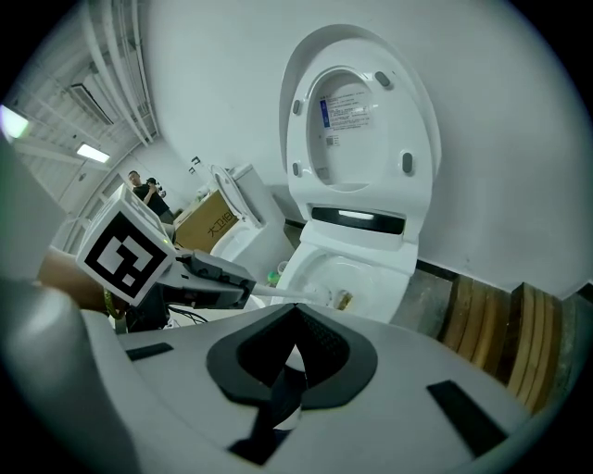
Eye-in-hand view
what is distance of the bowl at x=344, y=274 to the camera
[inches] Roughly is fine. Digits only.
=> 23
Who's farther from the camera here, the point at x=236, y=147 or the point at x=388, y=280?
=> point at x=236, y=147
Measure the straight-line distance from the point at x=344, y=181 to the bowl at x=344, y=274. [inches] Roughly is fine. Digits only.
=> 15
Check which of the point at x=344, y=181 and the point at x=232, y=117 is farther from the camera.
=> point at x=232, y=117
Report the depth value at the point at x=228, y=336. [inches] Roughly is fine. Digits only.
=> 2
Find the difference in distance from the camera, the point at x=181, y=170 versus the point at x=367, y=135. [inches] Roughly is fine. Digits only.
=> 111
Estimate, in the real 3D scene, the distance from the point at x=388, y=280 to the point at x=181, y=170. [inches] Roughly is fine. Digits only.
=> 193
